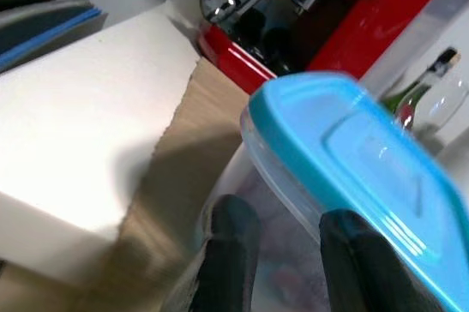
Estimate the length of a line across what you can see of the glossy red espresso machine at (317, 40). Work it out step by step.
Physical size ≈ 29.2 cm
Endpoints: (198, 40), (434, 40)
Size in the image = 434 - 198 = 236 px
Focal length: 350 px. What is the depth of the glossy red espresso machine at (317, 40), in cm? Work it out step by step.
Depth = focal length × physical size / size in the image = 350 × 29.2 / 236 = 43.3 cm
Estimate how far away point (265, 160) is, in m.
0.123
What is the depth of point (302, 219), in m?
0.121
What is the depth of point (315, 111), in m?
0.187
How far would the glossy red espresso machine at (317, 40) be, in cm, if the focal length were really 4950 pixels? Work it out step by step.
Depth = focal length × physical size / size in the image = 4950 × 29.2 / 236 = 612.5 cm
